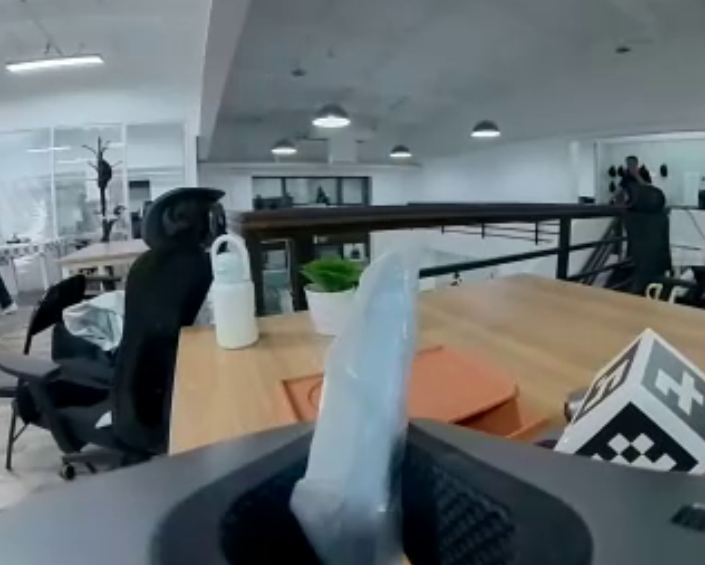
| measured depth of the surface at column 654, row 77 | 3434 millimetres |
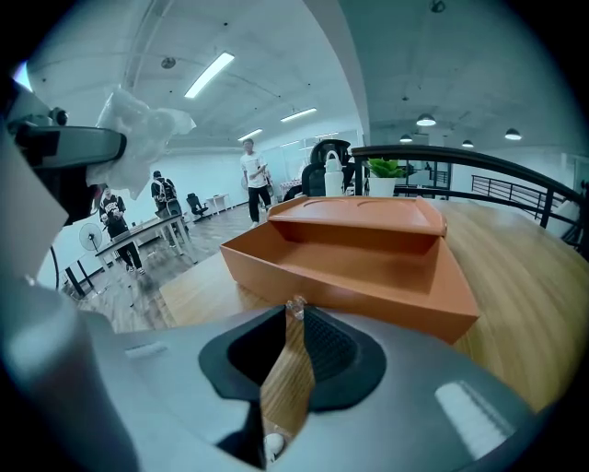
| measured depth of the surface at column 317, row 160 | 792 millimetres |
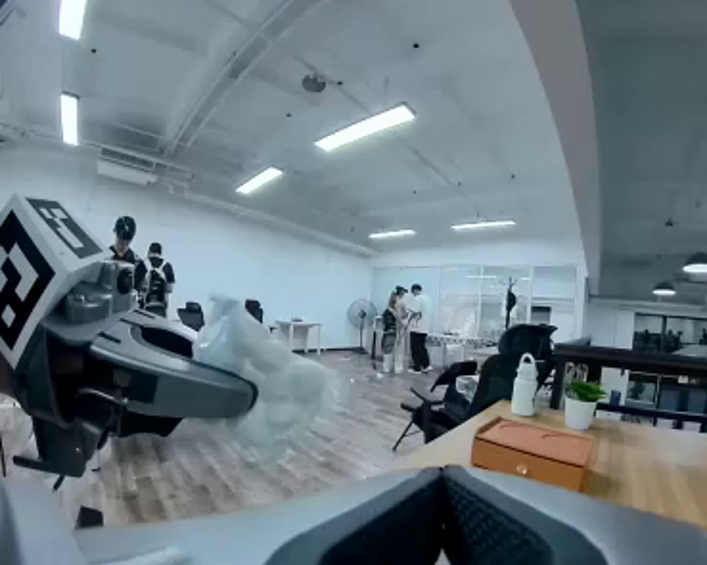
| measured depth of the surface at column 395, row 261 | 6744 millimetres |
